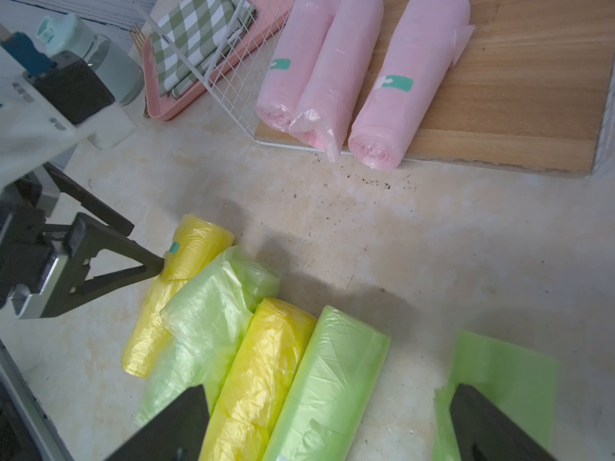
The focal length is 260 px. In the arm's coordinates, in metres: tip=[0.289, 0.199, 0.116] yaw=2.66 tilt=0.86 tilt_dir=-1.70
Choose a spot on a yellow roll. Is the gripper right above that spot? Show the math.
Yellow roll: at (258, 383)
Going straight down, the gripper lands at: (377, 371)
Gap right in the picture ≈ -0.077 m
Gap up in the picture ≈ -0.009 m
Picture right, in the arm's axes = (cos(yaw), sin(yaw)) = (cos(2.66), sin(2.66)) = (-0.886, 0.463)
Picture up, in the arm's axes = (-sin(yaw), cos(yaw)) = (-0.463, -0.886)
Move = gap right * picture right + gap up * picture up = -0.077 * (-0.886, 0.463) + (-0.009) * (-0.463, -0.886) = (0.072, -0.028) m
Target = tip + move = (0.289, 0.199) + (0.072, -0.028) = (0.361, 0.171) m
Length of the move = sqrt(0.072^2 + (-0.028)^2) = 0.077 m
Lined up (within 0.02 m)? 0.077 >= 0.02, so no
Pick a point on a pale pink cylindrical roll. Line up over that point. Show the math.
Pale pink cylindrical roll: at (432, 32)
Going straight down, the gripper lands at: (377, 371)
Gap right in the picture ≈ 0.057 m
Gap up in the picture ≈ 0.213 m
Picture right, in the arm's axes = (cos(yaw), sin(yaw)) = (cos(2.66), sin(2.66)) = (-0.886, 0.463)
Picture up, in the arm's axes = (-sin(yaw), cos(yaw)) = (-0.463, -0.886)
Move = gap right * picture right + gap up * picture up = 0.057 * (-0.886, 0.463) + 0.213 * (-0.463, -0.886) = (-0.149, -0.162) m
Target = tip + move = (0.289, 0.199) + (-0.149, -0.162) = (0.140, 0.037) m
Length of the move = sqrt((-0.149)^2 + (-0.162)^2) = 0.220 m
Lined up before the move (within 0.02 m)? 0.220 >= 0.02, so no
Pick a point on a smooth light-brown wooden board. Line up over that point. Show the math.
Smooth light-brown wooden board: at (514, 112)
Going straight down, the gripper lands at: (377, 371)
Gap right in the picture ≈ 0.107 m
Gap up in the picture ≈ 0.165 m
Picture right, in the arm's axes = (cos(yaw), sin(yaw)) = (cos(2.66), sin(2.66)) = (-0.886, 0.463)
Picture up, in the arm's axes = (-sin(yaw), cos(yaw)) = (-0.463, -0.886)
Move = gap right * picture right + gap up * picture up = 0.107 * (-0.886, 0.463) + 0.165 * (-0.463, -0.886) = (-0.171, -0.097) m
Target = tip + move = (0.289, 0.199) + (-0.171, -0.097) = (0.118, 0.102) m
Length of the move = sqrt((-0.171)^2 + (-0.097)^2) = 0.197 m
Lined up before the move (within 0.02 m)? 0.197 >= 0.02, so no
